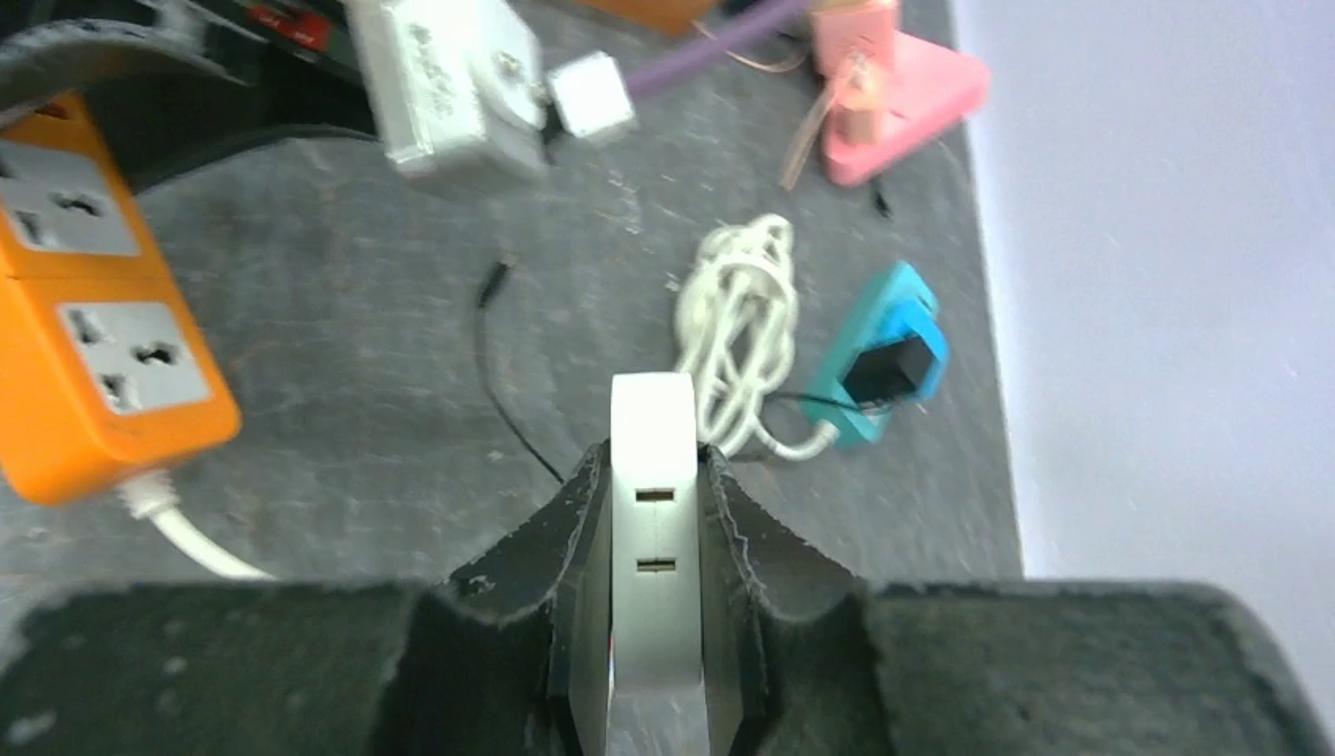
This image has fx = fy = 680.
If we cropped this photo down to only its right half, would the blue adapter still be in it? Yes.
Which image direction, left or right, takes a centred tool toward the blue adapter? Right.
Suppose another picture is butted against this photo's right edge. Is the black plug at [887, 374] nearer that shared border than the opposite edge? Yes.
